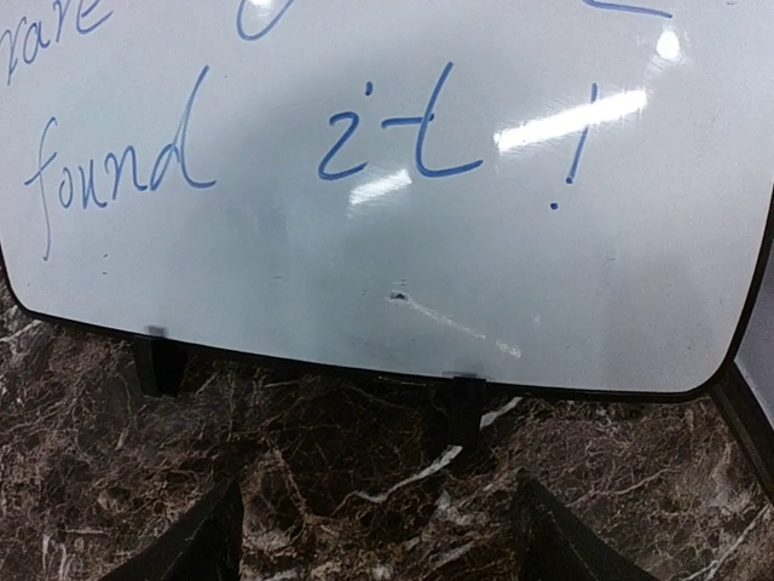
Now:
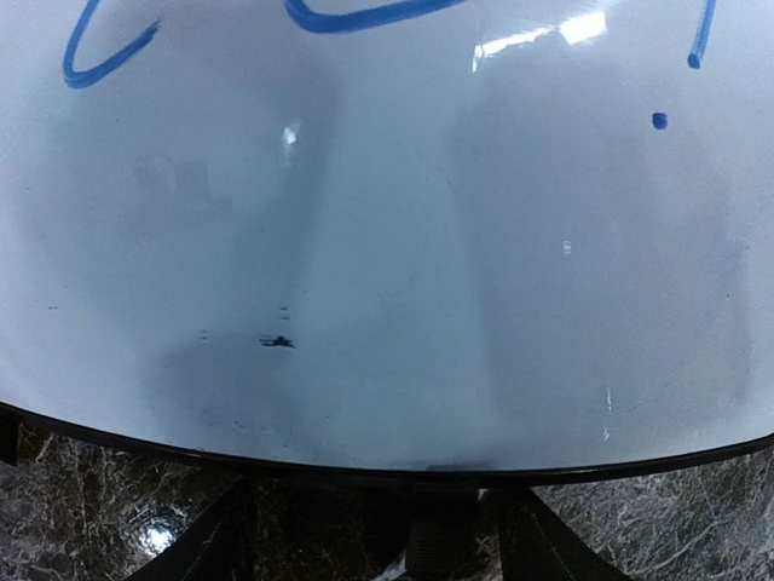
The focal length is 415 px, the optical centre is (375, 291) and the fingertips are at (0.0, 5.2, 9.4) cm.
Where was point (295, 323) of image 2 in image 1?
[407, 287]
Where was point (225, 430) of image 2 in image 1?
[361, 348]
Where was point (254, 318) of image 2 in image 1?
[388, 284]
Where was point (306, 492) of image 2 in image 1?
[389, 409]
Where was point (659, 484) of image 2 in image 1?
[616, 431]
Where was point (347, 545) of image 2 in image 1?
[410, 444]
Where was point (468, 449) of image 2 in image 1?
[479, 366]
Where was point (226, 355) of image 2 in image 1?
[369, 307]
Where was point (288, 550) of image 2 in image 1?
[373, 446]
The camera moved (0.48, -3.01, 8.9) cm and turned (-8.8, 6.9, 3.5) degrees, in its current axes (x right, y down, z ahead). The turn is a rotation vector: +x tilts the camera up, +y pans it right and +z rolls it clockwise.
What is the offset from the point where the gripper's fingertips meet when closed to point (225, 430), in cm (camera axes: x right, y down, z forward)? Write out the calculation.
Match in image 1: (361, 348)
Lens distortion: large, but it mostly cancels out here
Corrected for the turn = (361, 348) rotated by (8.8, -6.9, -3.5) degrees = (312, 286)
Parallax in y = 286 - 430 = -144 px
Pixels from centre = 286 - 291 = -5 px
Depth = (focal length × move down - pixels from centre × move ahead) / parallax = (415 × (-3.01) - (-5) × 8.9) / (-144) = (-1249.15 - (-44.5)) / (-144) = -1204.65 / (-144) = 8.4 cm
Right of the camera ≈ -3.3 cm
Down from the camera ≈ 3.1 cm
From the fingertips = (right, down, depth) - fingertips = (-3.3, 3.1, 8.4) - (0.0, 5.2, 9.4) = (-3.3, -2.1, -1.0) cm
Is that point where the fingertips would close? no
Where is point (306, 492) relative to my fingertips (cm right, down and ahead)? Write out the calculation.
Match in image 1: (389, 409)
Lens distortion: too large to triangulate
Depth ≈ 10.6 cm
Right of the camera ≈ -1.9 cm
Down from the camera ≈ 5.6 cm
From the fingertips = (right, down, depth) - fingertips = (-1.9, 5.6, 10.6) - (0.0, 5.2, 9.4) = (-1.9, 0.4, 1.2) cm
Is that point where the fingertips would close? maybe
